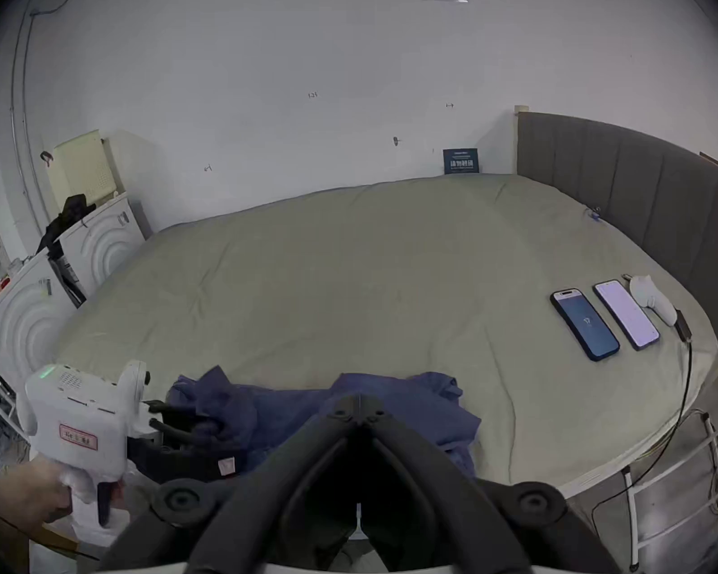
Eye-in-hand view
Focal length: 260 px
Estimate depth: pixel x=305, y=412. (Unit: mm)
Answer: The depth is 257 mm.
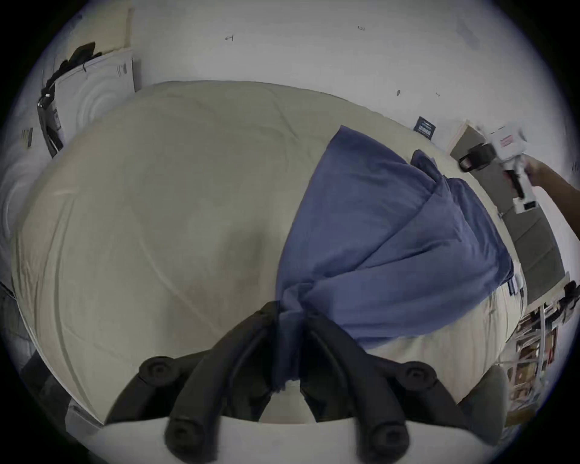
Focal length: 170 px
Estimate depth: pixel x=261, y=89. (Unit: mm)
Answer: The depth is 466 mm.
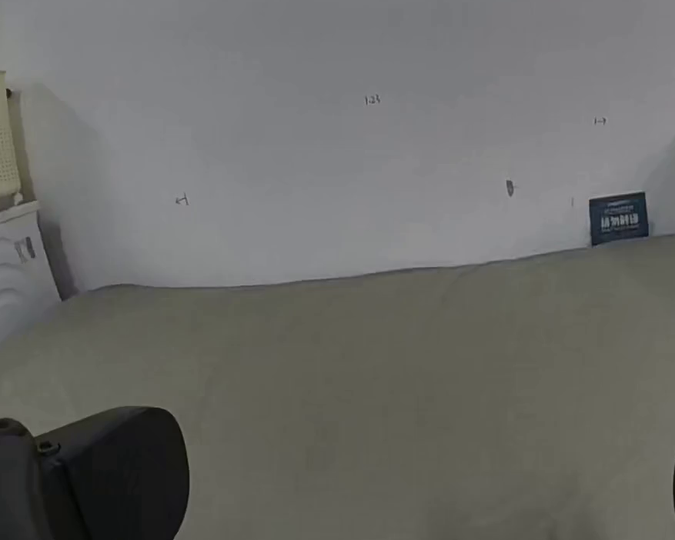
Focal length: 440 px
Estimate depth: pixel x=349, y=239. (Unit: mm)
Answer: The depth is 1228 mm.
